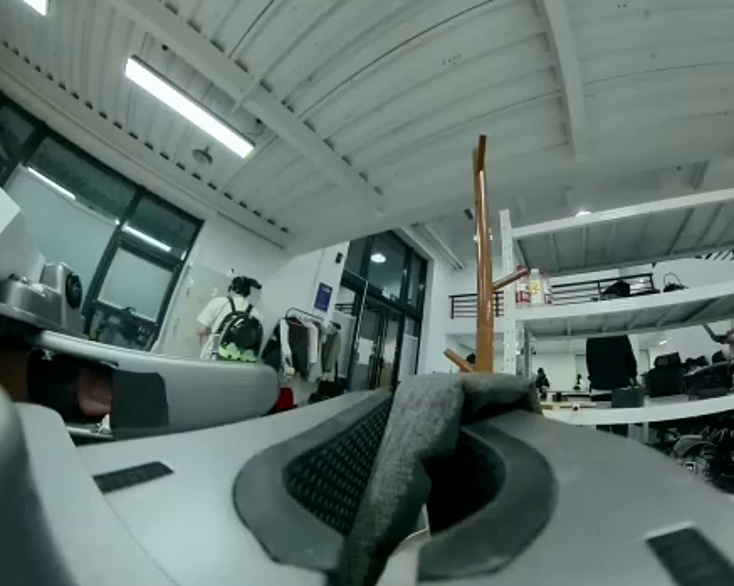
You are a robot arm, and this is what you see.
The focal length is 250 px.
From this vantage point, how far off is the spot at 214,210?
Depth: 305.5 centimetres.

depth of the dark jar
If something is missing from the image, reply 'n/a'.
n/a

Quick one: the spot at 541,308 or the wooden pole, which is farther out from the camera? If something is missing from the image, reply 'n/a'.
The spot at 541,308 is more distant.

